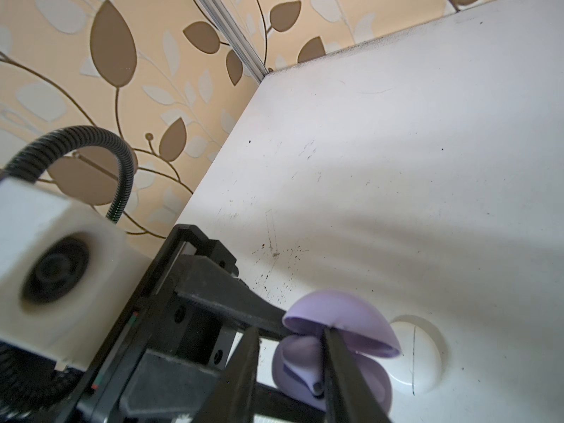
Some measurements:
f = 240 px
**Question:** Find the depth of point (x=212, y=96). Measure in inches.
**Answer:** 26.3 in

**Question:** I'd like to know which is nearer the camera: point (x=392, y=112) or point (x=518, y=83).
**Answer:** point (x=518, y=83)

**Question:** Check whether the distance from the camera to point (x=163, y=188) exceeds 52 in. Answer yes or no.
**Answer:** no

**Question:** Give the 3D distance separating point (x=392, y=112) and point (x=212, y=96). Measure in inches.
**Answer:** 20.1 in

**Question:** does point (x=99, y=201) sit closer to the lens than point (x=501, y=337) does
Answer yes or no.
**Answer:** no

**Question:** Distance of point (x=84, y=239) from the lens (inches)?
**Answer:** 2.9 in

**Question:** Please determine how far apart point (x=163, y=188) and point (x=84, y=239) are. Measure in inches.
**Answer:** 24.0 in

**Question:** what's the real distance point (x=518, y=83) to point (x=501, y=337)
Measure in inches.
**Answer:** 10.3 in

